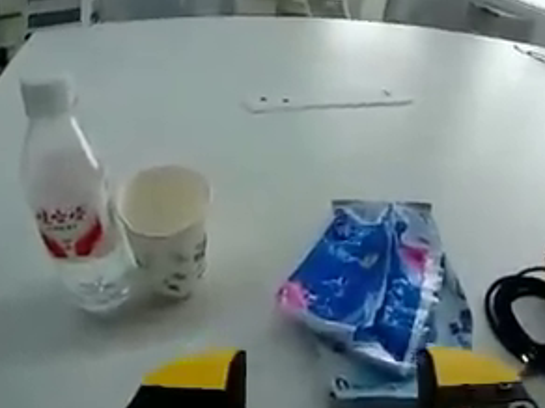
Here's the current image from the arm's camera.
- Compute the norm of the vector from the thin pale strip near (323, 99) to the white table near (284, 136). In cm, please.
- They're about 14.7 centimetres apart.
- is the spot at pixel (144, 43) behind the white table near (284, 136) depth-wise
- yes
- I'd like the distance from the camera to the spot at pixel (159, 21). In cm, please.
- About 93.5 centimetres from the camera.
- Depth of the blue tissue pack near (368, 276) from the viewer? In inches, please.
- 11.5 inches from the camera.
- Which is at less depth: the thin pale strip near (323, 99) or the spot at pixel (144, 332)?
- The spot at pixel (144, 332) is nearer the lens.
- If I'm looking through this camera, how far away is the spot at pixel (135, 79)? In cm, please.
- 61.7 centimetres from the camera.
